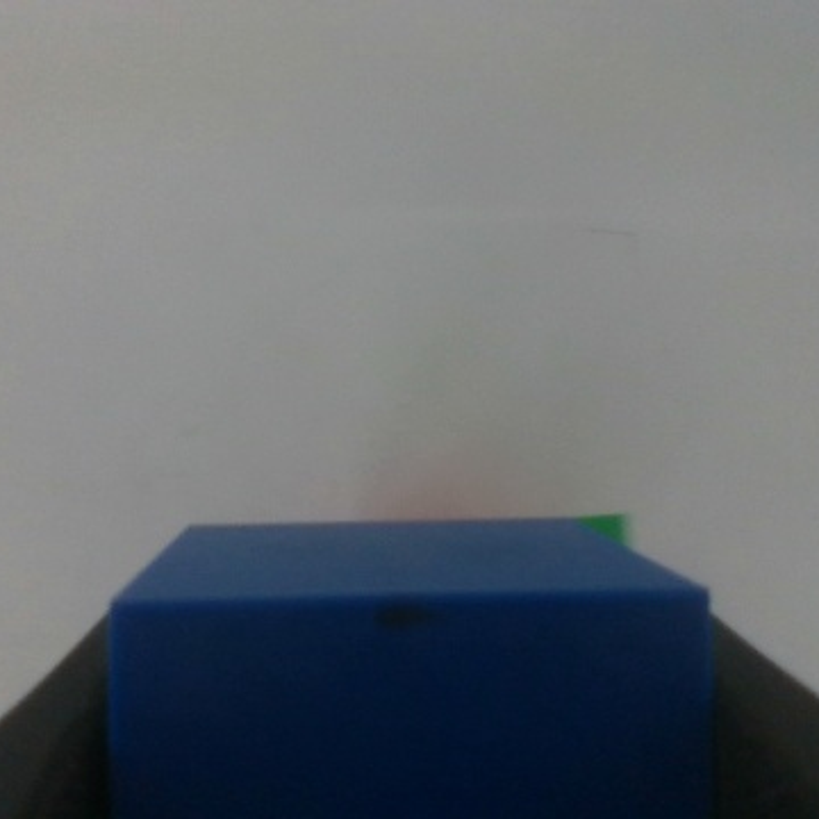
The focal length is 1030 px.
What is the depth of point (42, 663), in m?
0.287
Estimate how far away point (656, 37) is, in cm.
33.2
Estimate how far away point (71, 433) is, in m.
0.296
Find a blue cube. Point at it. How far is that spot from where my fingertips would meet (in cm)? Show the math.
Where the fingertips would meet: pixel (406, 678), depth ≈ 11.9 cm
Blue cube: pixel (376, 669), depth ≈ 9.0 cm
Ahead = object depth - fingertip depth = 9.0 - 11.9 = -2.9 cm
Right of the fingertips ≈ -0.4 cm
Down from the fingertips ≈ -0.8 cm
Straight-line distance = √(ahead² + right² + down²) = √((-2.9)² + (-0.4)² + (-0.8)²) = 3.0 cm
